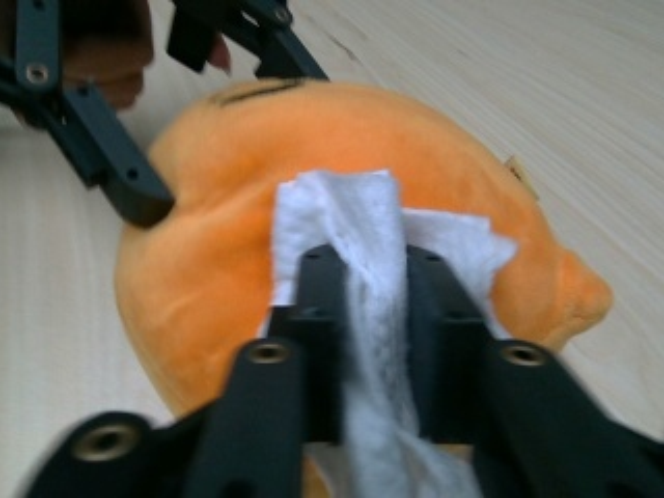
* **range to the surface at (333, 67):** 13.2 inches
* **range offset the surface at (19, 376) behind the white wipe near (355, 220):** 3.0 inches
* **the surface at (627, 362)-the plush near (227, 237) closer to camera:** the plush near (227, 237)
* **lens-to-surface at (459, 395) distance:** 2.9 inches
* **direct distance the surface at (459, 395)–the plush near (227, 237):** 2.4 inches
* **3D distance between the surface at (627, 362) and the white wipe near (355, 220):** 5.9 inches
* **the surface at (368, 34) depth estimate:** 14.7 inches
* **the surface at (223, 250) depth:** 4.0 inches
